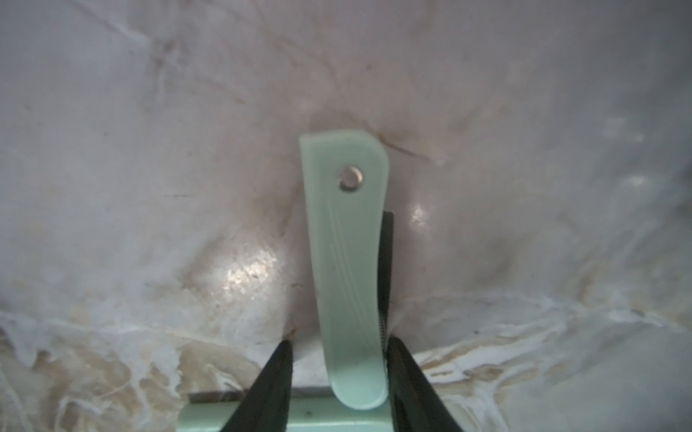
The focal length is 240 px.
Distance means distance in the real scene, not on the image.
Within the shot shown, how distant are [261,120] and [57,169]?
60 millimetres

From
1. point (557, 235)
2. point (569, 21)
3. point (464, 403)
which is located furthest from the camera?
point (464, 403)

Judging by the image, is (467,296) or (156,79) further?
(467,296)

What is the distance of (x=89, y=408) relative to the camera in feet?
0.357

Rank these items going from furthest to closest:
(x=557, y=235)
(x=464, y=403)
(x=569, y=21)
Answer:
(x=464, y=403) → (x=557, y=235) → (x=569, y=21)

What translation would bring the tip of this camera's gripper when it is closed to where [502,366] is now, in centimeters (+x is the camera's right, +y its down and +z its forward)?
(6.5, 0.7, 0.3)

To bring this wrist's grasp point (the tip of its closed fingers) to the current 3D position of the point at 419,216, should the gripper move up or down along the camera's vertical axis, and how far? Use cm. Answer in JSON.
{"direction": "up", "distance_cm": 5.0}

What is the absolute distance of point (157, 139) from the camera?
0.065 m

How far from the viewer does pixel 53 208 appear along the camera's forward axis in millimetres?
72

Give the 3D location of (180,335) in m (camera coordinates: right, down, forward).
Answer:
(-0.060, 0.043, 0.092)

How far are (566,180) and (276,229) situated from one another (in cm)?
8.5

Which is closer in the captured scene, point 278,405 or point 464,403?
point 278,405

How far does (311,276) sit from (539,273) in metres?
0.076

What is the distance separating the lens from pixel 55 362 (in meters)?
0.098

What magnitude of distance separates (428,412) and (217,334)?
0.075 meters

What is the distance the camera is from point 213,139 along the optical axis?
65 millimetres

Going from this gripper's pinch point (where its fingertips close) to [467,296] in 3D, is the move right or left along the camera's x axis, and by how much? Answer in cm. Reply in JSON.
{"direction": "right", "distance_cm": 4.4}

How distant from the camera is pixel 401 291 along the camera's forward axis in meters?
0.084

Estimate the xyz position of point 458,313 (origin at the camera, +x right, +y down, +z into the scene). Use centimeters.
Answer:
(4.3, 3.3, 8.7)

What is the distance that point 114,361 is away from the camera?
0.320 feet

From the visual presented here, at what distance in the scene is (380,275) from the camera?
0.258ft

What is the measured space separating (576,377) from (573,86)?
10.9cm

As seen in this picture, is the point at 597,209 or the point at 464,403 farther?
the point at 464,403

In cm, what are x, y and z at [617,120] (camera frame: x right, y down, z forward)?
(7.2, -2.3, 6.3)

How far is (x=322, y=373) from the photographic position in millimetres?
100

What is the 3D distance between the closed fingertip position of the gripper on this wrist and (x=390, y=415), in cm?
3.1

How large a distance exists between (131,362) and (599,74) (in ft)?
0.574
